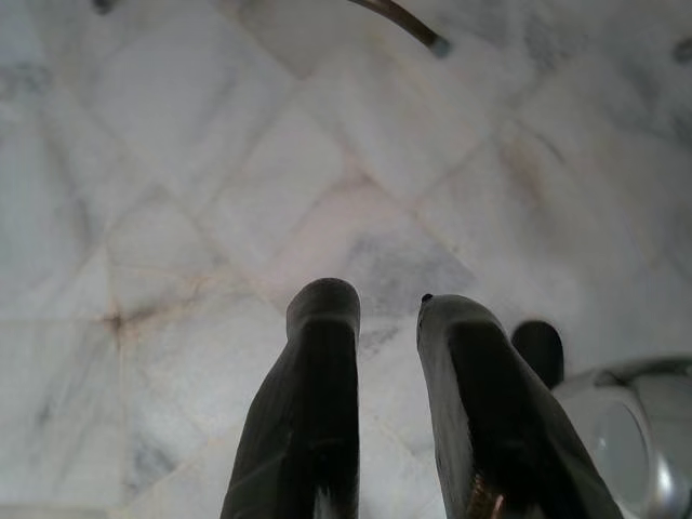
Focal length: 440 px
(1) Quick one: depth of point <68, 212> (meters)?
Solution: Roughly 0.81 meters from the viewpoint.
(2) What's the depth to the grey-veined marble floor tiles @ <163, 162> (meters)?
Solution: Roughly 0.78 meters.
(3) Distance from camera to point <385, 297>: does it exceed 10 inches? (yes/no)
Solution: yes
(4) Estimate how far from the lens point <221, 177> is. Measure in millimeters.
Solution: That's 733 millimeters.
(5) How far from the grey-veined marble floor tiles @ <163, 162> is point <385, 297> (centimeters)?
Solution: Around 46 centimeters, point to point.
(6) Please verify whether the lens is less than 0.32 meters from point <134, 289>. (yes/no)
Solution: no
